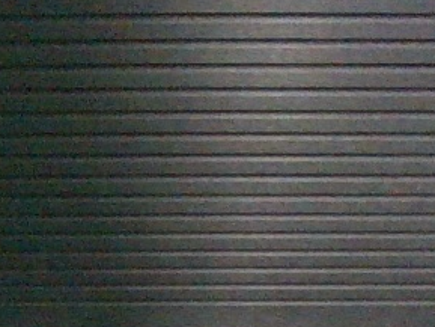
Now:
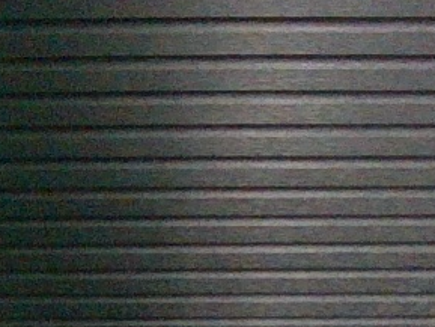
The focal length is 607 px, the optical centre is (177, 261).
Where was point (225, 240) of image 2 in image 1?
[219, 151]
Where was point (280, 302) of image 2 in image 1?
[260, 199]
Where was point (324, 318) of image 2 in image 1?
[292, 213]
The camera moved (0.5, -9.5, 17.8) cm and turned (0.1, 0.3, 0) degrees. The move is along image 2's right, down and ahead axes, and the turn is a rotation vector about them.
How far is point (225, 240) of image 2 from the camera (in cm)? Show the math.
In image 1: (219, 151)
Lens distortion: small
Corrected for the turn = (219, 151) rotated by (-0.1, -0.3, 0) degrees = (216, 152)
Disparity in y = 152 - 240 = -88 px
Pixels from centre = 152 - 261 = -109 px
Depth = (focal length · move down - pixels from centre · move ahead) / disparity = (607 · (-9.5) - (-109) · 17.8) / (-88) = (-5766.5 - (-1940.2)) / (-88) = -3826.3 / (-88) = 43.5 cm
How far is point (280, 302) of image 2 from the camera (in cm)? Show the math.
In image 1: (260, 199)
Lens distortion: small
Corrected for the turn = (260, 199) rotated by (-0.1, -0.3, 0) degrees = (257, 200)
Disparity in y = 200 - 302 = -102 px
Pixels from centre = 200 - 261 = -61 px
Depth = (focal length · move down - pixels from centre · move ahead) / disparity = (607 · (-9.5) - (-61) · 17.8) / (-102) = (-5766.5 - (-1085.8)) / (-102) = -4680.7 / (-102) = 45.9 cm
